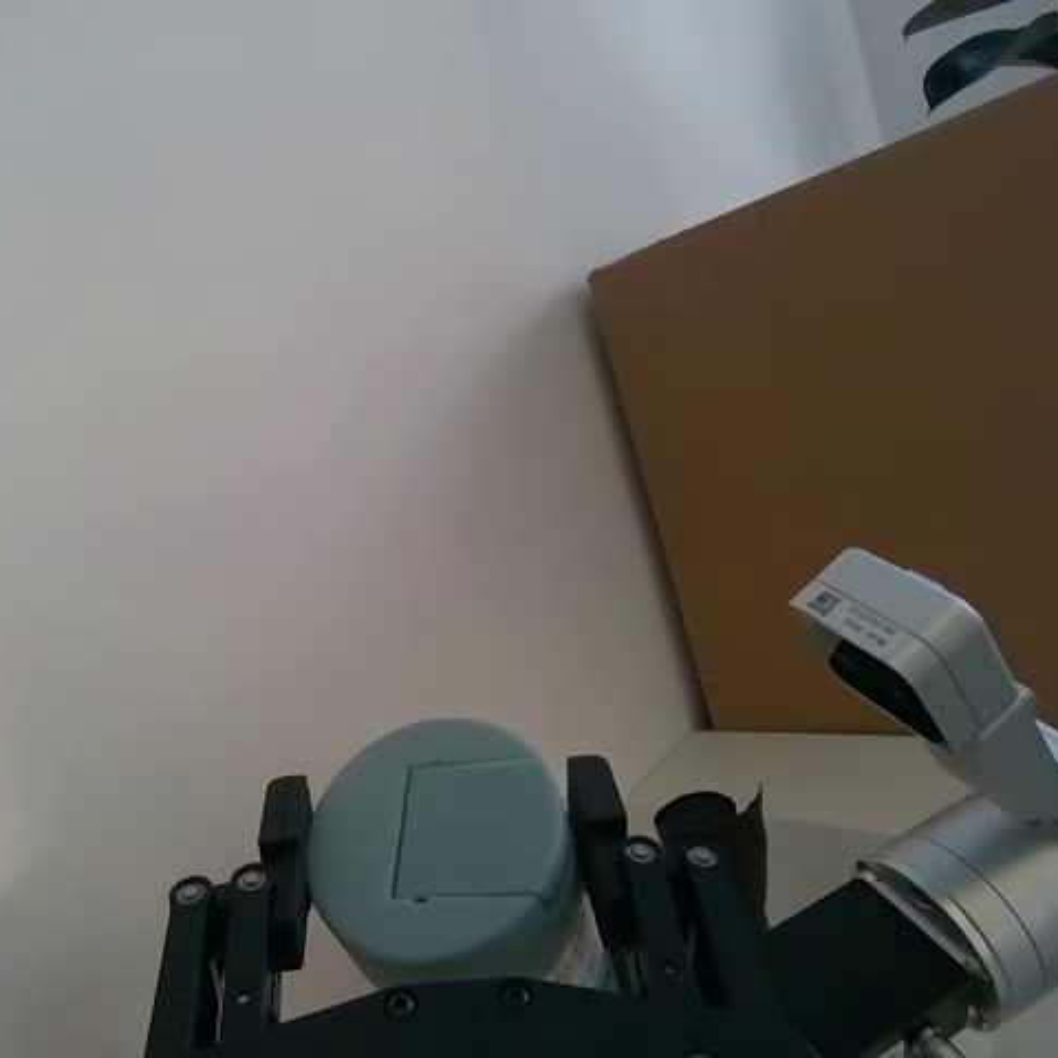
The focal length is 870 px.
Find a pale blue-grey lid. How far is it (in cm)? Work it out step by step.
Pixel: (441, 880)
Edge pixels: (310, 860), (569, 842)
Size in pixels = √((569 − 310)² + (860 − 842)²) = 260 px
Physical size ≈ 4.7 cm
Distance = focal length × physical size / size in pixels = 870 × 4.7 / 260 = 15.7 cm
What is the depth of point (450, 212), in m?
0.765
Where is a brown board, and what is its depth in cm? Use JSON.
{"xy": [858, 362], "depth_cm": 73.2}
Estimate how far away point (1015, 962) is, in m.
0.254
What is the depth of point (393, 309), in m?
0.709
